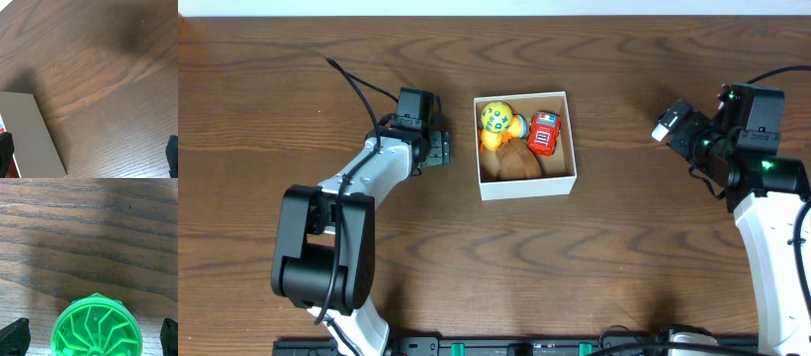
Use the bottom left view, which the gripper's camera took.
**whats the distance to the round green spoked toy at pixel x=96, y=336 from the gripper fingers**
0.011 meters.

